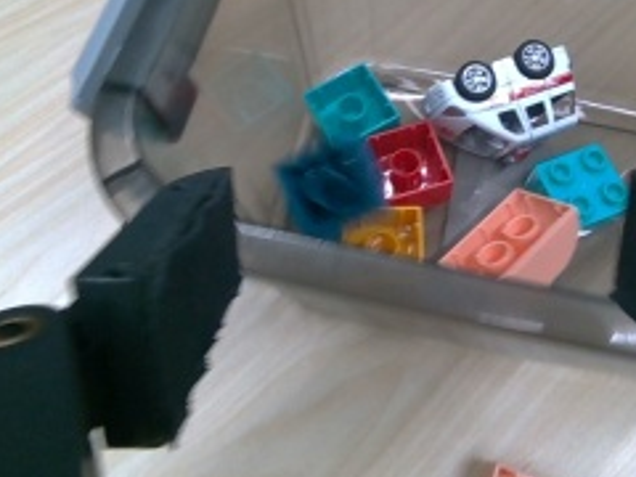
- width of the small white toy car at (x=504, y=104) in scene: 0.038 meters
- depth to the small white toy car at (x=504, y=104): 0.235 meters
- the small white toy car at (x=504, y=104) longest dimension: 0.060 meters
